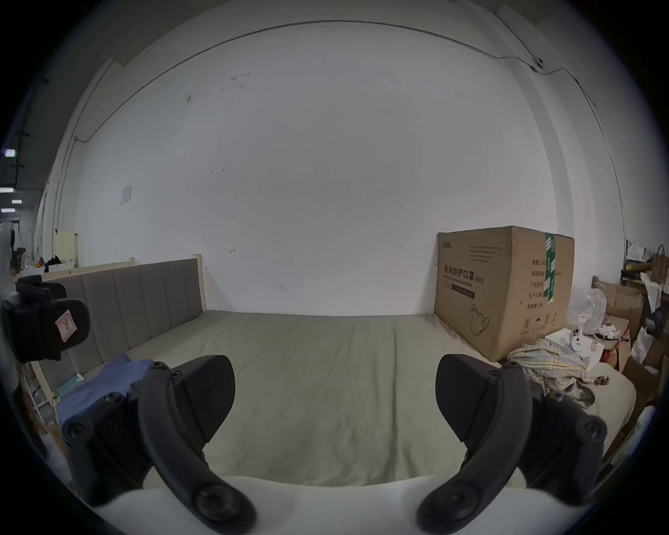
Guess how far pixel <231, 293> is from the lens.
[A] 115.2 centimetres
[B] 56.3 centimetres
[C] 235.7 centimetres
A

What is the true 3D distance from pixel <347, 387> to pixel <407, 108>?
[A] 153.3 centimetres
[B] 84.5 centimetres
A

If I'm looking through this camera, how far away is pixel <382, 226>?
[A] 154.8 centimetres
[B] 108.0 centimetres
B

Which is farther away in this picture, pixel <407, 108> or pixel <347, 387>?
[A] pixel <347, 387>
[B] pixel <407, 108>
B

how far away is pixel <294, 243> from the camera in this shot
[A] 110.7 centimetres
[B] 75.5 centimetres
A

